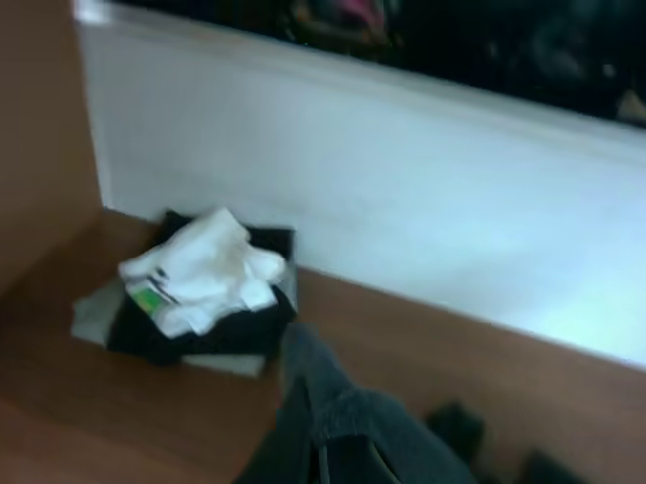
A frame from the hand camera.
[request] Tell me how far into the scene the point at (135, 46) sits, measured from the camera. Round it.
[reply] about 0.69 m
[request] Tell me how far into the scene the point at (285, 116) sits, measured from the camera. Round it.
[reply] about 0.69 m
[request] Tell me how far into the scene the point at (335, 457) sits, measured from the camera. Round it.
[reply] about 0.06 m
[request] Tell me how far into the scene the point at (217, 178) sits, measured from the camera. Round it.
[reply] about 0.79 m
